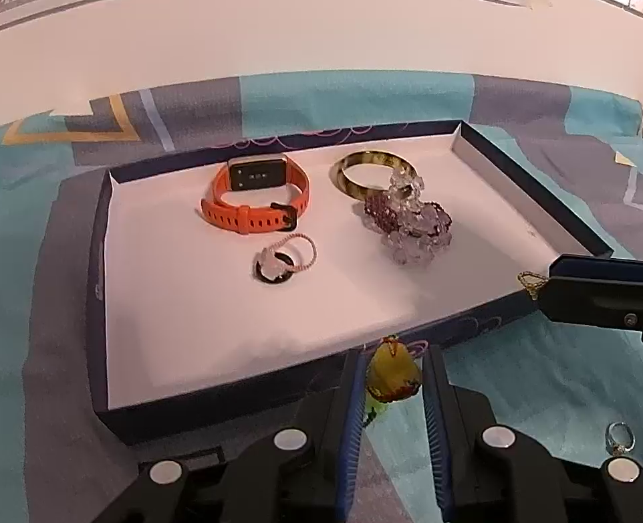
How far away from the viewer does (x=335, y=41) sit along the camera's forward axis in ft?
1.180

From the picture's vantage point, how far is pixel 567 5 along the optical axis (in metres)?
0.374

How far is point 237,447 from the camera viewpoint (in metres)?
0.163

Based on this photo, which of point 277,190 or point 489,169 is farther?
point 489,169

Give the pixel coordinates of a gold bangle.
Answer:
(370,170)

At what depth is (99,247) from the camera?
21.4cm

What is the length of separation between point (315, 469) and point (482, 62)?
471 mm

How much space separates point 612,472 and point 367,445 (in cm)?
12.3

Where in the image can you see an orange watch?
(255, 198)

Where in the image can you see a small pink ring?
(271, 259)

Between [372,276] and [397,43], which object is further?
[397,43]

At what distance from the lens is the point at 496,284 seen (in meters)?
0.237

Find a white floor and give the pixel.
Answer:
(279, 359)

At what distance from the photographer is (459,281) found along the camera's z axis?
23.7 cm

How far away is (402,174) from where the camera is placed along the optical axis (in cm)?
31.5

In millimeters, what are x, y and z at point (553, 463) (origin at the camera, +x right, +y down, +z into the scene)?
(44, 40, 64)

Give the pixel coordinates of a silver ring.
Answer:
[619,437]

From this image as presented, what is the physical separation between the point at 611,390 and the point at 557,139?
31.7 centimetres

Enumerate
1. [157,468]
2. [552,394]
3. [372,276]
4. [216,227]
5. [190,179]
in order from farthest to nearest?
[190,179] → [216,227] → [372,276] → [552,394] → [157,468]

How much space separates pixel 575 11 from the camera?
38.0cm

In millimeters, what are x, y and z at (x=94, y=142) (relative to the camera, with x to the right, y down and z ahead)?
(-218, -108, 333)

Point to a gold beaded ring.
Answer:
(533, 283)

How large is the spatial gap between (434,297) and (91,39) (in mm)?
356
